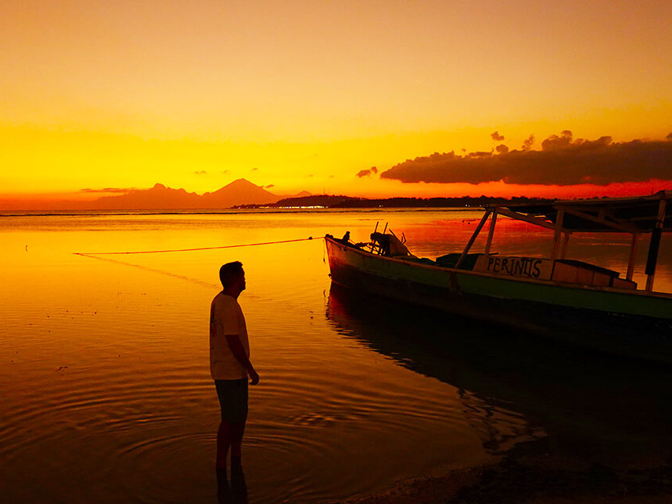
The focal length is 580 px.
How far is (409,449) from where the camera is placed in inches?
280

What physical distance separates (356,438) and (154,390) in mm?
3725

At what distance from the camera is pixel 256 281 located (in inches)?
920

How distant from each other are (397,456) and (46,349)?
8568 mm

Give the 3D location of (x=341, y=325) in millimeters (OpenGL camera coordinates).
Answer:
(135, -1966, -15525)

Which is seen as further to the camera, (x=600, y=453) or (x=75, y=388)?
(x=75, y=388)

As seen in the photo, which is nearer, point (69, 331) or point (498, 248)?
point (69, 331)

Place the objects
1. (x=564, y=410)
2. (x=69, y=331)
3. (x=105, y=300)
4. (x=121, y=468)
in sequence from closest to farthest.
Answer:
(x=121, y=468), (x=564, y=410), (x=69, y=331), (x=105, y=300)

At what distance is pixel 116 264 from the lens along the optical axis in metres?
29.0

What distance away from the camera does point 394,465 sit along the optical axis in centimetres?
662

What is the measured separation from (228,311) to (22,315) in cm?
1263

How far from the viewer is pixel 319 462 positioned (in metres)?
6.71

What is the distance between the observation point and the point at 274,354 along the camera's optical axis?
11.9 meters

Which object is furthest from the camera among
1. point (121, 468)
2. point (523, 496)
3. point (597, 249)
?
point (597, 249)

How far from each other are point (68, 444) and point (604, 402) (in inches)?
306

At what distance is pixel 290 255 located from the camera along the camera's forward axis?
3488 centimetres

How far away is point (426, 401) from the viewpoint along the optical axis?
9137 millimetres

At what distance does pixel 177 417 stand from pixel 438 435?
3.59m

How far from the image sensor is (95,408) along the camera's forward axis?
852 cm

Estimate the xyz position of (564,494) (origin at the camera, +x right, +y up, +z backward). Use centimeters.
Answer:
(219, -233, -557)

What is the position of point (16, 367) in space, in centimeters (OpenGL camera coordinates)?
(-591, -213, -1069)

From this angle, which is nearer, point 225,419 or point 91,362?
point 225,419

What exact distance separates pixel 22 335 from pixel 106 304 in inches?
173
